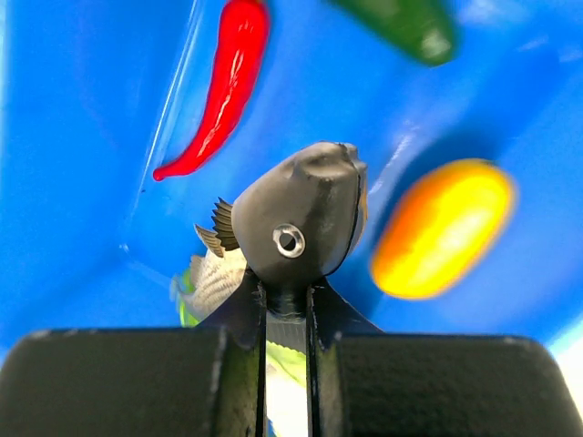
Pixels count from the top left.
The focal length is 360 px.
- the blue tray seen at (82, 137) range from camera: 215 millimetres.
